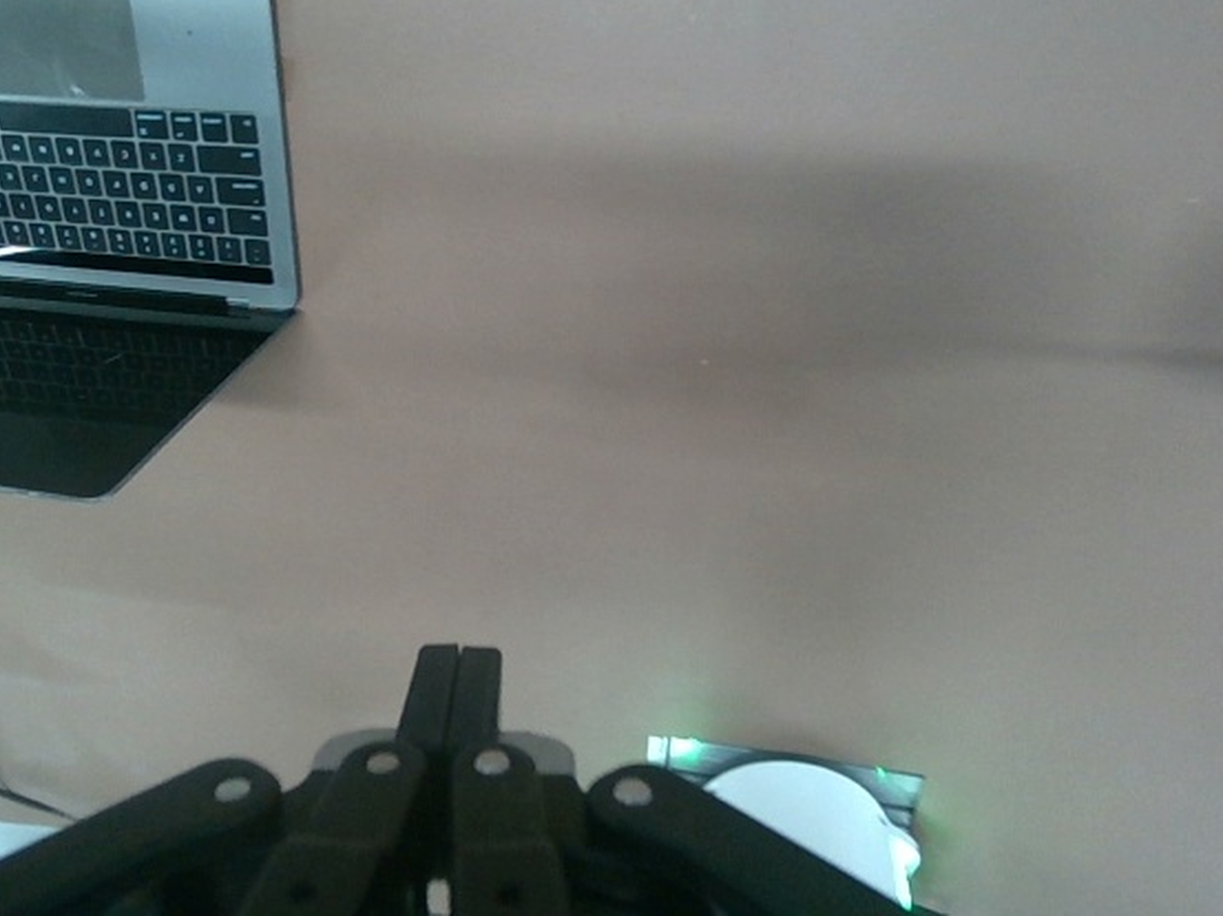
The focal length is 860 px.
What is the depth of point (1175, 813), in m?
0.590
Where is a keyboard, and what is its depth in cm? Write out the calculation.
Location: (149, 191)
Opposite edges: (60, 263), (68, 104)
Size in pixels = sqrt((68 - 60)^2 + (263 - 104)^2) = 159 px
True size ≈ 10.4 cm
Depth = focal length * true size / size in pixels = 860 * 10.4 / 159 = 56.3 cm
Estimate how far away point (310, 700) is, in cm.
69.8
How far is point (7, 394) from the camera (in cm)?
44.9
